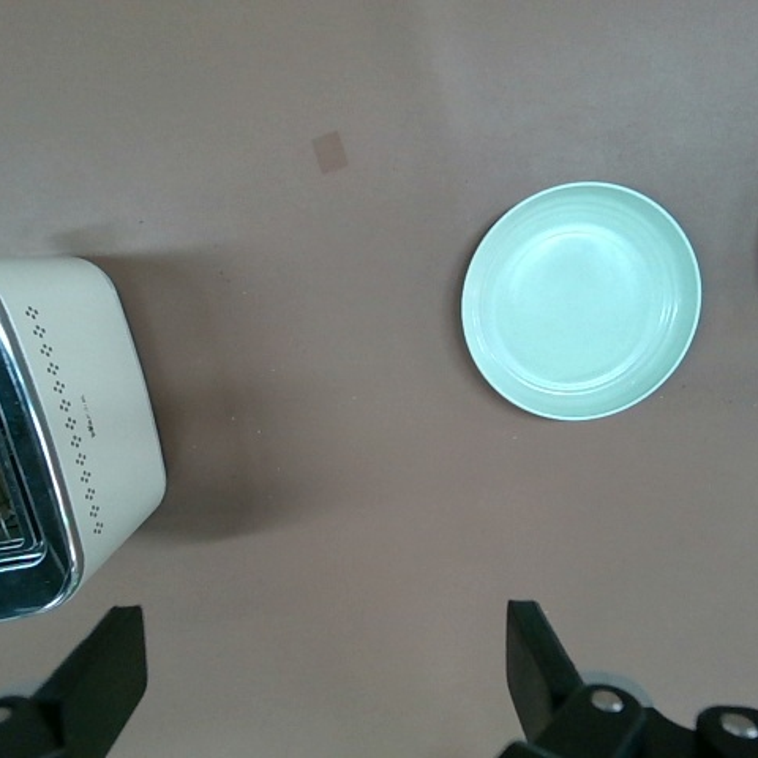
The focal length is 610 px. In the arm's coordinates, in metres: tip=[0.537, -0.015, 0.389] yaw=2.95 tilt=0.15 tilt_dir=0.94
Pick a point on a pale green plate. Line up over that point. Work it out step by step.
Pale green plate: at (581, 283)
Spot straight below the gripper: (384, 358)
Offset right in the image: about 0.171 m
Offset up in the image: about 0.065 m
Image right, in the arm's axes = (cos(yaw), sin(yaw)) = (cos(2.95), sin(2.95)) = (-0.982, 0.190)
Image up, in the arm's axes = (-sin(yaw), cos(yaw)) = (-0.190, -0.982)
Move = offset right * image right + offset up * image up = 0.171 * (-0.982, 0.190) + 0.065 * (-0.190, -0.982) = (-0.180, -0.031) m
Target = tip + move = (0.537, -0.015) + (-0.180, -0.031) = (0.357, -0.046) m
Length of the move = sqrt((-0.180)^2 + (-0.031)^2) = 0.183 m
Already lined up (within 0.02 m)? 0.183 >= 0.02, so no
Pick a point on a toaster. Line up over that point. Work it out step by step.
Toaster: at (10, 356)
Spot straight below the gripper: (384, 358)
Offset right in the image: about -0.226 m
Offset up in the image: about 0.036 m
Image right, in the arm's axes = (cos(yaw), sin(yaw)) = (cos(2.95), sin(2.95)) = (-0.982, 0.190)
Image up, in the arm's axes = (-sin(yaw), cos(yaw)) = (-0.190, -0.982)
Move = offset right * image right + offset up * image up = -0.226 * (-0.982, 0.190) + 0.036 * (-0.190, -0.982) = (0.215, -0.078) m
Target = tip + move = (0.537, -0.015) + (0.215, -0.078) = (0.752, -0.093) m
Length of the move = sqrt(0.215^2 + (-0.078)^2) = 0.229 m
Already lined up (within 0.02 m)? 0.229 >= 0.02, so no
